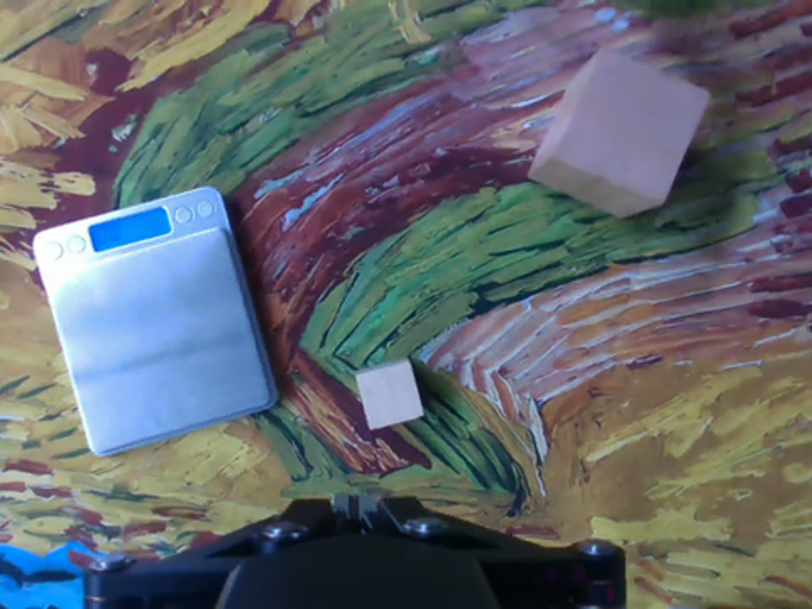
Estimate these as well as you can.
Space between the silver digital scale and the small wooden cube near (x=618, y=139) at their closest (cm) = 16.2
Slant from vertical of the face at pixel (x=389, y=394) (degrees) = 89
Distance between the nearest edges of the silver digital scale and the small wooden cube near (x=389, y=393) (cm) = 4.5
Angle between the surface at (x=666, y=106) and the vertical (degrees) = 86
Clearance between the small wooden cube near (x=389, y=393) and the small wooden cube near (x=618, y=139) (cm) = 11.8
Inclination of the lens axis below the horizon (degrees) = 87
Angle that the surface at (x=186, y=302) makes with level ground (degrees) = 2
